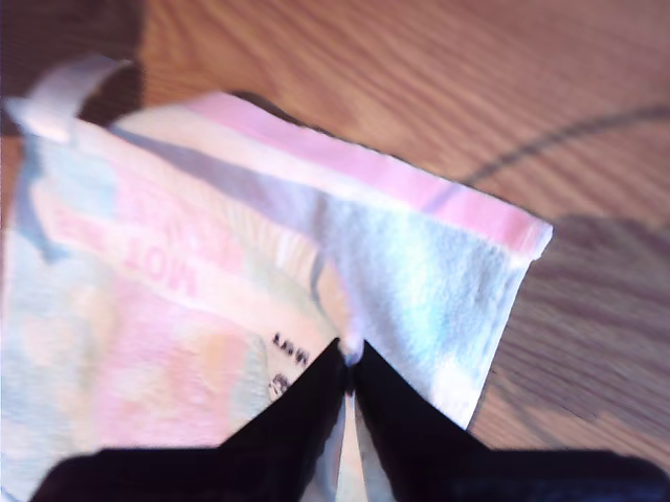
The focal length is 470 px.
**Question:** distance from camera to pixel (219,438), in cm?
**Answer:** 21.3 cm

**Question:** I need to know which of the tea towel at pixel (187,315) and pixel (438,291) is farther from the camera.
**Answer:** the tea towel at pixel (187,315)

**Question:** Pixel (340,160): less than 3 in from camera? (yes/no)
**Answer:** no

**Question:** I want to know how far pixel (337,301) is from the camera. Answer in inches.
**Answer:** 6.9 in

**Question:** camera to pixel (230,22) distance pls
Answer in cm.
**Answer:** 18.8 cm

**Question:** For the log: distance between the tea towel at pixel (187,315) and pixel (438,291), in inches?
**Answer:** 4.5 in

